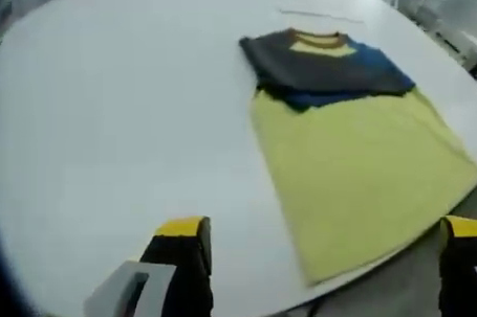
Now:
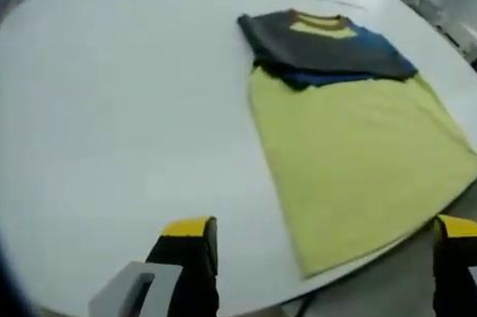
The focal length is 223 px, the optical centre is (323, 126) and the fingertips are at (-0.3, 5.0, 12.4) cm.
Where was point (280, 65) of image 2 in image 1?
[282, 87]
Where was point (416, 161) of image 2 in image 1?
[415, 174]
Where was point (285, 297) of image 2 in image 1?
[290, 304]
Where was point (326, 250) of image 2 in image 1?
[330, 260]
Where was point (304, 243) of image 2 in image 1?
[308, 253]
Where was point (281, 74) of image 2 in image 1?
[283, 97]
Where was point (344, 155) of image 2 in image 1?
[345, 171]
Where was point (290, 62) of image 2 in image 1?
[292, 84]
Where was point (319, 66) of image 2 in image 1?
[319, 86]
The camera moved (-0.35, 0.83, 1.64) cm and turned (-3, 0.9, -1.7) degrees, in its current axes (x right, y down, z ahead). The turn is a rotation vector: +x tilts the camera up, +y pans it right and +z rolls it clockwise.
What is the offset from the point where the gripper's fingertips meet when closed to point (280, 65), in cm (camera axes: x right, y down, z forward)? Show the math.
Match in image 1: (282, 87)
Lens distortion: small
Without the rotation = (282, 87) rotated by (3, -0.9, 1.7) degrees = (279, 73)
Shift in y = 73 - 65 = 8 px, too small to triangulate
Estimated depth ≈ 27.8 cm
Right of the camera ≈ -5.6 cm
Down from the camera ≈ -7.9 cm
Offset = (right, down, depth) - fingertips = (-5.6, -7.9, 27.8) - (-0.3, 5.0, 12.4) = (-5.3, -12.9, 15.4) cm
Between the fingers? no
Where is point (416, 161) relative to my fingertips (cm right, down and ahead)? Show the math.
Match in image 1: (415, 174)
Lens distortion: small
Without the rotation = (415, 174) rotated by (3, -0.9, 1.7) degrees = (409, 164)
Shift in x = 409 - 416 = -7 px, too small to triangulate
Estimated depth ≈ 28.1 cm
Right of the camera ≈ 12.6 cm
Down from the camera ≈ 4.8 cm
Offset = (right, down, depth) - fingertips = (12.6, 4.8, 28.1) - (-0.3, 5.0, 12.4) = (12.9, -0.2, 15.7) cm
Between the fingers? no
